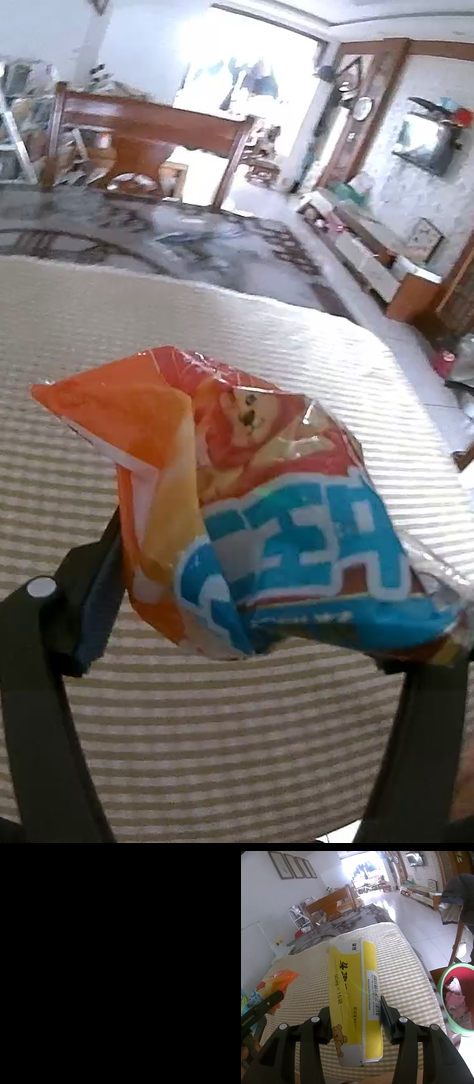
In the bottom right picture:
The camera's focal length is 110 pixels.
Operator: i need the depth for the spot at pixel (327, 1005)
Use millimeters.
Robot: 264 millimeters
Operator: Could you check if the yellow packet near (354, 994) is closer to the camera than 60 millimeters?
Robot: no
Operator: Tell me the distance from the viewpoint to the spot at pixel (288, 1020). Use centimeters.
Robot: 27.3 centimeters
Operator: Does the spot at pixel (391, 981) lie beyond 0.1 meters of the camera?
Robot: yes
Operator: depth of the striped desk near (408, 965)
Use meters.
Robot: 0.252 meters
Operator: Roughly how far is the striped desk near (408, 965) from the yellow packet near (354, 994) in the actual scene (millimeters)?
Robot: 216 millimeters
